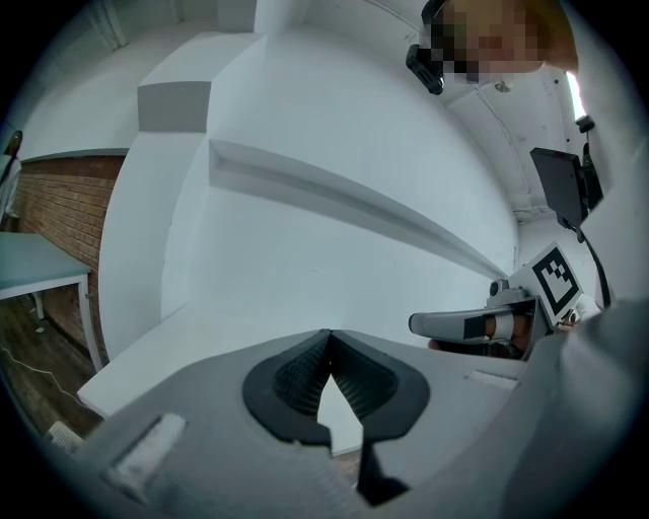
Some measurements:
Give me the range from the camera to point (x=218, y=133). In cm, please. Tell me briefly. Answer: Relative to the camera, point (x=218, y=133) sits at a depth of 44.2 cm.
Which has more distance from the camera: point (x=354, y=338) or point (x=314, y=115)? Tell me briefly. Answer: Looking at point (x=314, y=115) and point (x=354, y=338), the one further back is point (x=314, y=115).
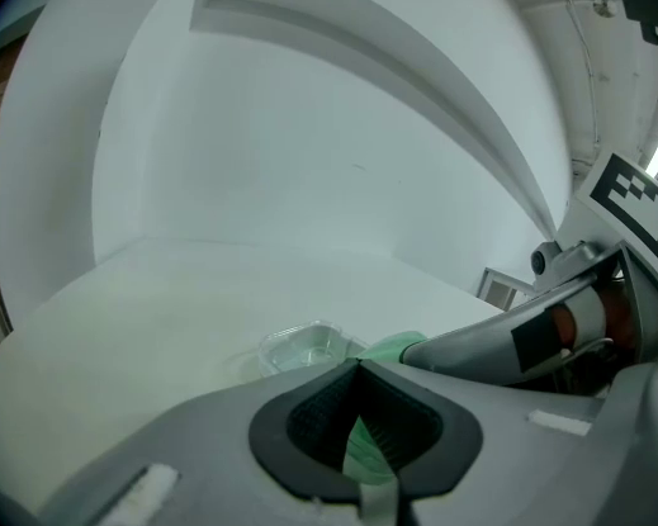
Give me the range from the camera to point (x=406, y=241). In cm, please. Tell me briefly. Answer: Relative to the camera, point (x=406, y=241) sits at a depth of 73.3 cm.
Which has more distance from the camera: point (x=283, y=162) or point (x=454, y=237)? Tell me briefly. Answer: Looking at point (x=454, y=237) and point (x=283, y=162), the one further back is point (x=454, y=237).
